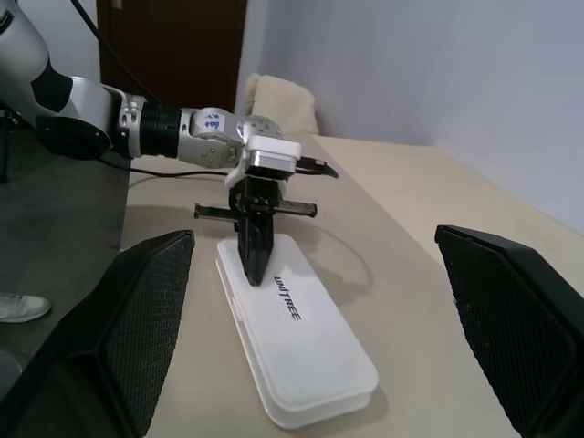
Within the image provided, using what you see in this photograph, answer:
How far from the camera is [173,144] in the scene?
0.392 m

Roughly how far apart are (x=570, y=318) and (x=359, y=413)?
26.9 centimetres

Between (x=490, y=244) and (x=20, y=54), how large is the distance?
1.226 feet

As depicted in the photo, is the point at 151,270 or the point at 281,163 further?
the point at 281,163

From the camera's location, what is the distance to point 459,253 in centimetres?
9.0

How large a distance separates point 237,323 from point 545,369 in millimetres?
297

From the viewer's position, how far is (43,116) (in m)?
0.333

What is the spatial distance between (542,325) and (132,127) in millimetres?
393

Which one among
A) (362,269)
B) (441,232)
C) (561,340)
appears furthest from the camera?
(362,269)

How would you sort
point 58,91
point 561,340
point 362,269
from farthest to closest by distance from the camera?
point 362,269 > point 58,91 > point 561,340

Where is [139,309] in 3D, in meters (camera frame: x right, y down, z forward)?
(-0.028, 0.017, 0.066)

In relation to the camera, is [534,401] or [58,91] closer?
[534,401]

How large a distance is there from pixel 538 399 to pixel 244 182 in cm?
31.6

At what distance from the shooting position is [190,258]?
10.3 cm

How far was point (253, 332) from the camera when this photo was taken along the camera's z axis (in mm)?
306

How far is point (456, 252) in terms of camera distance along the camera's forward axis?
0.091 metres

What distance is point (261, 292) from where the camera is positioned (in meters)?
0.349

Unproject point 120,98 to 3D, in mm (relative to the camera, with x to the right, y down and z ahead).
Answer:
(-179, -128, 384)

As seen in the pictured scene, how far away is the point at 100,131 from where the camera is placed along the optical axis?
1.166ft

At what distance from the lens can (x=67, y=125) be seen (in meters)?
0.341

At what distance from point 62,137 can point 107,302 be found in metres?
0.353

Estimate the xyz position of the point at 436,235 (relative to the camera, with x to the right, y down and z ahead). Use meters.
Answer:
(0.042, 0.005, 0.101)

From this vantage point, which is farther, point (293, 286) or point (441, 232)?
point (293, 286)
